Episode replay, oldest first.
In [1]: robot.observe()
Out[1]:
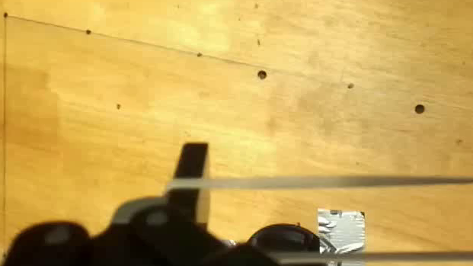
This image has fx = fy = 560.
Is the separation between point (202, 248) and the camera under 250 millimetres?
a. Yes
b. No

a

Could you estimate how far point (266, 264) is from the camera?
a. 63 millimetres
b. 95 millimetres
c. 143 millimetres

b

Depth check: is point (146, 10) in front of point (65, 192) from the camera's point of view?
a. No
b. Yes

b

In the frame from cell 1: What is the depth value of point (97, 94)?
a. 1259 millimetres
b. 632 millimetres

b

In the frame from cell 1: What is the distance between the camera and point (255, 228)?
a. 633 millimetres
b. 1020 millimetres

a

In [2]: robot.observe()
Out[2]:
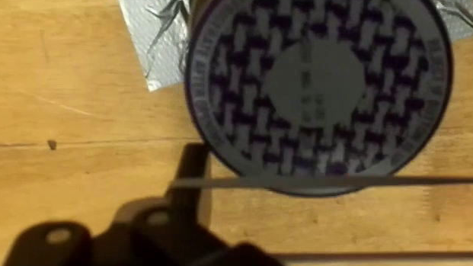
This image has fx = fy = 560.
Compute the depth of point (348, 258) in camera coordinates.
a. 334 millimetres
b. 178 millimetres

a

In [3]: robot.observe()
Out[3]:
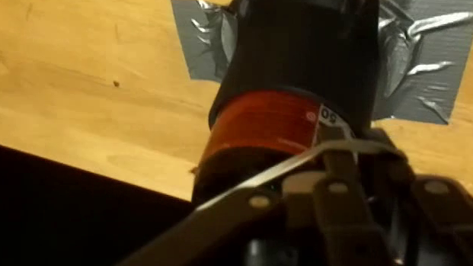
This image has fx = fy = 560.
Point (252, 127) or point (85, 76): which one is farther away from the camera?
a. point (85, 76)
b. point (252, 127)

a

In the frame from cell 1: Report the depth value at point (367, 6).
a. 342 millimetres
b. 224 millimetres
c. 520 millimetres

c

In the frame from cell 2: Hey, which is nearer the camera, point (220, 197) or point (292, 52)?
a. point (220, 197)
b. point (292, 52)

b

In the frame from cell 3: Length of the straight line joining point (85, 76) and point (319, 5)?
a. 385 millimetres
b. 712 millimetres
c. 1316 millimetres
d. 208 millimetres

d

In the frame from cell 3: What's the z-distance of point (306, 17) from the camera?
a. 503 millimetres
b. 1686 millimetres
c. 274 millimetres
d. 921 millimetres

c

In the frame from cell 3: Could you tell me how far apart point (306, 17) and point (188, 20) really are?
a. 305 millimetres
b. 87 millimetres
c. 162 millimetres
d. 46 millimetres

b

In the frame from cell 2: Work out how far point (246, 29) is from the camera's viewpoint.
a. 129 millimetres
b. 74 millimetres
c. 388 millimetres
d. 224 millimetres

a

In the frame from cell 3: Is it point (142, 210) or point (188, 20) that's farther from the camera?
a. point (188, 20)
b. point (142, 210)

b

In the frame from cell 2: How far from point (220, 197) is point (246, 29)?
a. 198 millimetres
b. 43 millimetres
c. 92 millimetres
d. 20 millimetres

a

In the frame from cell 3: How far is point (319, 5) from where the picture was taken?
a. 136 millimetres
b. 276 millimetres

b

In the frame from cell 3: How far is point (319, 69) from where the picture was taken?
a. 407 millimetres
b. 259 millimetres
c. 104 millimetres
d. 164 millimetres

b

